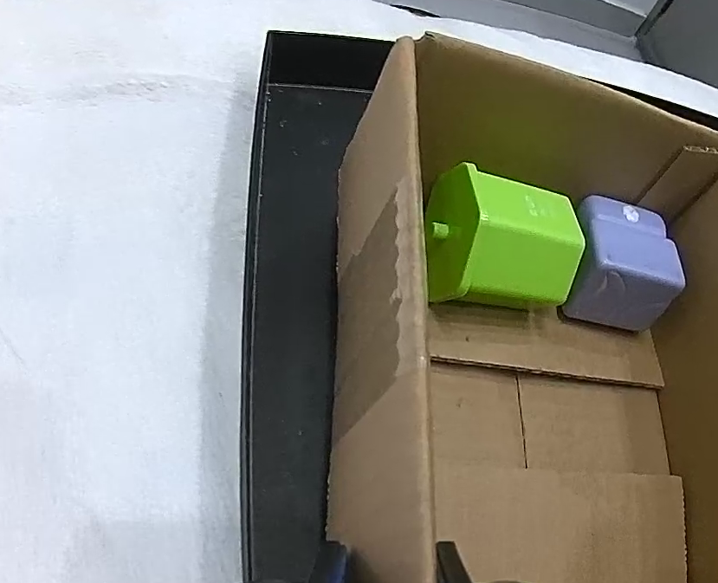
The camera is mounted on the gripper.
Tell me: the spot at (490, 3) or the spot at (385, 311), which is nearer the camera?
spot at (385, 311)

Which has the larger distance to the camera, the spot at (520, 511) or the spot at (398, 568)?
spot at (520, 511)

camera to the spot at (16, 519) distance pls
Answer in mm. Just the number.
192

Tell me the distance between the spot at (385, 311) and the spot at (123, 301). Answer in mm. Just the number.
131

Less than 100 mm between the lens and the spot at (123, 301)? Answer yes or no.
No

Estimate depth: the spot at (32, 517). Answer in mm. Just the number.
193

